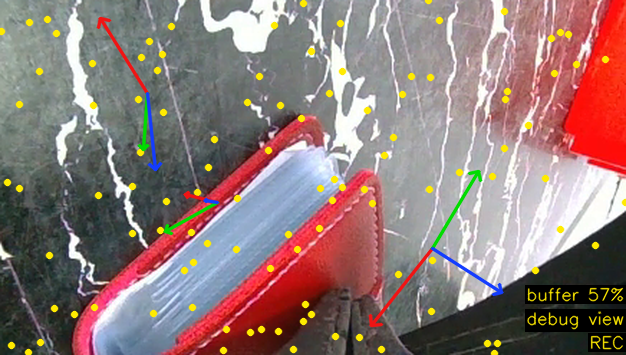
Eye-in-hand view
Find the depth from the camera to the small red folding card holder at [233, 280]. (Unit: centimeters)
12.6
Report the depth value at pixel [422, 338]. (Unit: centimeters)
14.2
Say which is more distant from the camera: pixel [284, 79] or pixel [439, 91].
pixel [439, 91]
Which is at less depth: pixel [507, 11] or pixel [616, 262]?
pixel [616, 262]
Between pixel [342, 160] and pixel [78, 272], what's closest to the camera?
pixel [78, 272]
